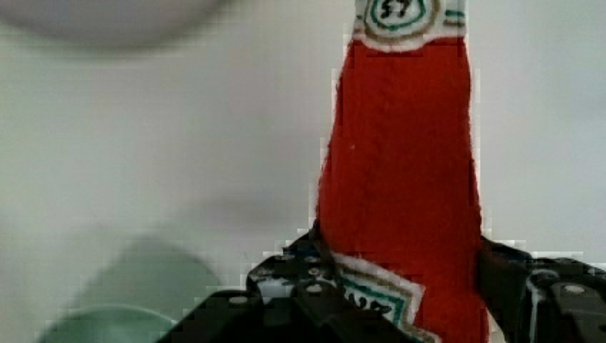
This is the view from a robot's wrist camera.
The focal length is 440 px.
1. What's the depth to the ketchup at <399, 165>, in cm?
13.9 centimeters
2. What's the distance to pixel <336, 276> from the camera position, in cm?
12.4 centimeters
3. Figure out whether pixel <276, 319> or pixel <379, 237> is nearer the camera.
pixel <276, 319>
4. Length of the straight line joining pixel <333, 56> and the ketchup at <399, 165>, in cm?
18.8 centimeters
